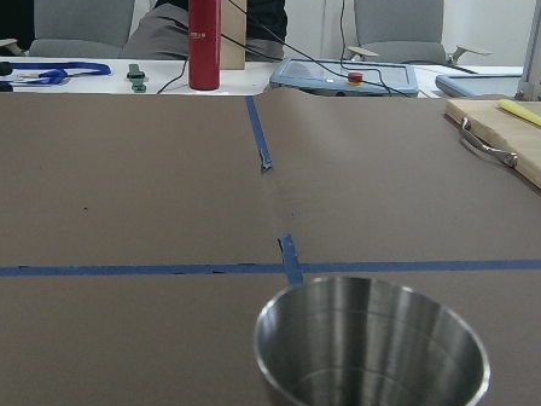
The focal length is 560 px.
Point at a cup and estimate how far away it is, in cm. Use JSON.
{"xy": [344, 343], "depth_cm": 14.3}
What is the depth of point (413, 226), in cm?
41.3
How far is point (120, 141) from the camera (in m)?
0.559
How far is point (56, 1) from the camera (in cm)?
218.1
